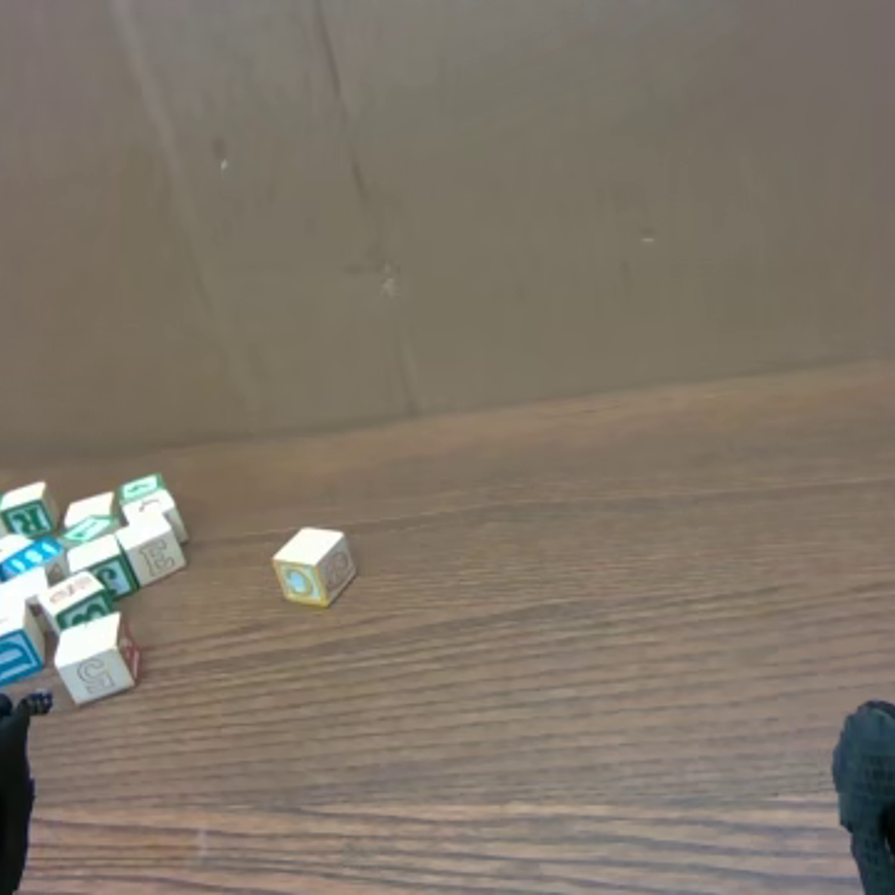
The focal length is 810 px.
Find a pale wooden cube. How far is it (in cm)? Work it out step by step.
Location: (314, 563)
Endpoints: (274, 566), (354, 566)
Span in pixels = 354 − 274 = 80 px
Actual span ≈ 4.4 cm
Depth = focal length × actual span / span in pixels = 810 × 4.4 / 80 = 44.6 cm
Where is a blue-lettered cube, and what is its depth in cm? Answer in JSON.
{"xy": [3, 632], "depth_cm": 43.0}
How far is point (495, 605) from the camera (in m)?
0.414
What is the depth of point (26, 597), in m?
0.459
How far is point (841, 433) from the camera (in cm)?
49.5
